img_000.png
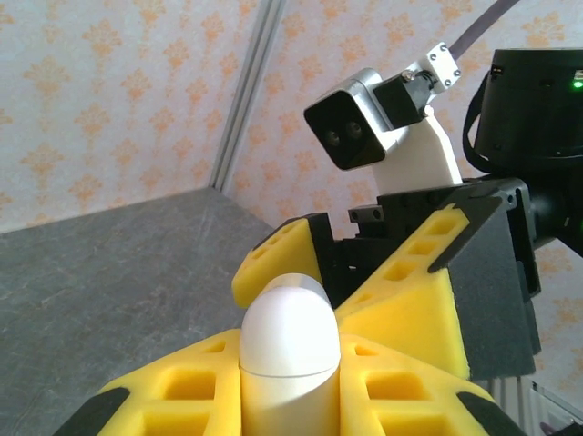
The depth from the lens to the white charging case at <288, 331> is 7.0 cm.
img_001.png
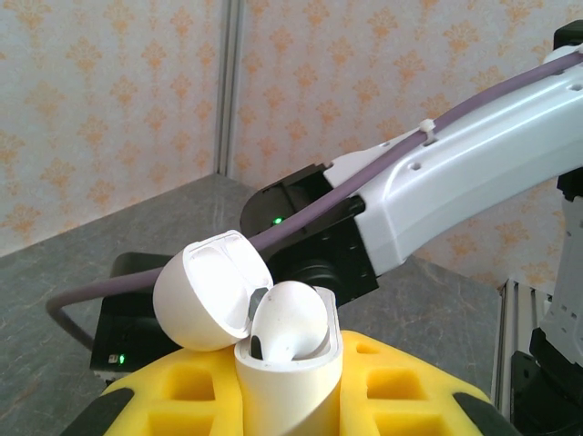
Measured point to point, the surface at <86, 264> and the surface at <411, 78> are 66.1 cm apart.
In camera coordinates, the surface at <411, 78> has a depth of 67.7 cm.
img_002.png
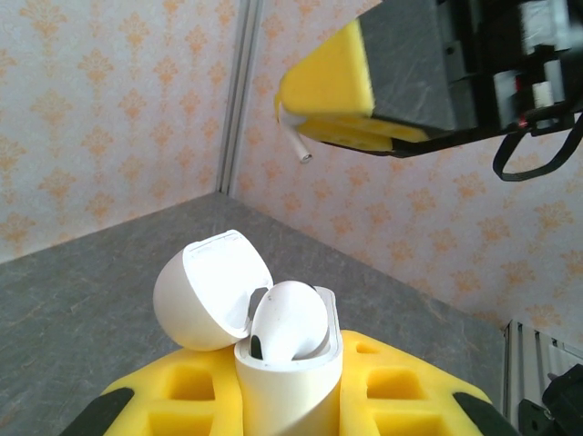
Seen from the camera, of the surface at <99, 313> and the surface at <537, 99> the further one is the surface at <99, 313>.
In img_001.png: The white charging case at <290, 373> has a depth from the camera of 6.1 cm.
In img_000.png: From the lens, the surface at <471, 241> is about 10.7 cm away.
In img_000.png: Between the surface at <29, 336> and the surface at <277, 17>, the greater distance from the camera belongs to the surface at <277, 17>.
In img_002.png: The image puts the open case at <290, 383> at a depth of 6.2 cm.
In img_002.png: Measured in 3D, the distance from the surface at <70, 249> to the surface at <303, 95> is 59.9 cm.
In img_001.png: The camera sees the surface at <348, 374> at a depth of 7.2 cm.
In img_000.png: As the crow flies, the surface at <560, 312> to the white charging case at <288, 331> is 74.2 cm.
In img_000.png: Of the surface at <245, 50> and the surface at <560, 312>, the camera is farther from the surface at <245, 50>.
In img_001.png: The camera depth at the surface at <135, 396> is 6.6 cm.
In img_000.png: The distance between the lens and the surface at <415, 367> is 7.4 cm.
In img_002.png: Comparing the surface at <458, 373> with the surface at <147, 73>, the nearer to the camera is the surface at <458, 373>.
